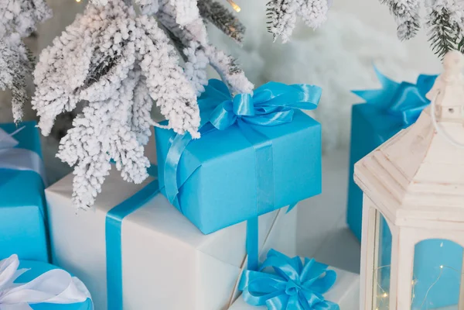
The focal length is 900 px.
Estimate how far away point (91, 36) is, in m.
1.019
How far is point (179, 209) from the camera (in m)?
1.125
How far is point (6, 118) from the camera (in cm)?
138.8
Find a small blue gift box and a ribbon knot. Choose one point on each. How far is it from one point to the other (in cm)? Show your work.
Small blue gift box: pixel (243, 156), depth ≈ 106.5 cm
Ribbon knot: pixel (257, 103), depth ≈ 111.9 cm
Offset in the image plane ≈ 6.8 cm
Depth offset = 111.9 - 106.5 = 5.4 cm
Straight-line distance = √(offset in the image plane² + depth offset²) = √(6.8² + 5.4²) = 8.7 cm
